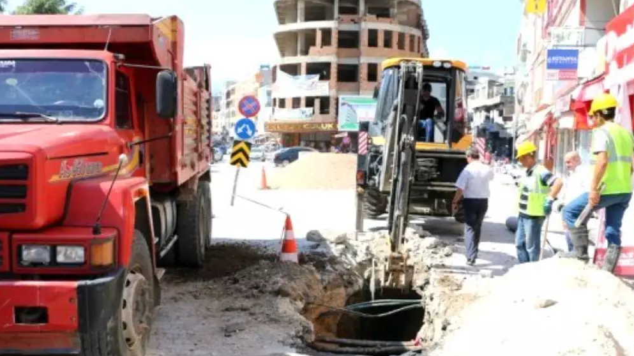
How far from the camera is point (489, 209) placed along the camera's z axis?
15.5 meters

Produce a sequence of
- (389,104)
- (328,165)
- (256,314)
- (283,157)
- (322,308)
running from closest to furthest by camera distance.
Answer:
(256,314)
(322,308)
(389,104)
(328,165)
(283,157)

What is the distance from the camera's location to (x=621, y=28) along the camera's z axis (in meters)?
10.3

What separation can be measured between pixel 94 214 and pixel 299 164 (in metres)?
19.8

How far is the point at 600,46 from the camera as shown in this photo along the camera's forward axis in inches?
565

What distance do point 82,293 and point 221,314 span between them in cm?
269

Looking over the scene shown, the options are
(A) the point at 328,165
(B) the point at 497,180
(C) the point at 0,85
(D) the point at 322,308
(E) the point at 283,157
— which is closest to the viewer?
(C) the point at 0,85

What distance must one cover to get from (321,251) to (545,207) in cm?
330

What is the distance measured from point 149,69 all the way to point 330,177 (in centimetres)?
1661

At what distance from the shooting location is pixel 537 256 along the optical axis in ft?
26.0

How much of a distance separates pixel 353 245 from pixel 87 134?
6.11m

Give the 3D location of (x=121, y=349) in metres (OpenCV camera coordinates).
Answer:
(-1.31, 1.15, 4.11)

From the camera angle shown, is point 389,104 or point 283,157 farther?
point 283,157

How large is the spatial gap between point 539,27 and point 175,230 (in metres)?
34.0

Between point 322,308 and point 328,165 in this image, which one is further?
point 328,165

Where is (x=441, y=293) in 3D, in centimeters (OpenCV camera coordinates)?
(144, 134, 728)

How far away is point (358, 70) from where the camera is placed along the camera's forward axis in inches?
2210

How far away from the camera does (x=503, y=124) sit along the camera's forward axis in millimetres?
62291

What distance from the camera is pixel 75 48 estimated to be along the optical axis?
546 centimetres

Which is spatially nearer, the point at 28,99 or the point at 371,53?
the point at 28,99

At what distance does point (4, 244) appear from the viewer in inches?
142

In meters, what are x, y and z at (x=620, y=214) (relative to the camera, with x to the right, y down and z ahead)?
(3.35, 0.41, 7.00)

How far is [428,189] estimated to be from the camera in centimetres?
1075
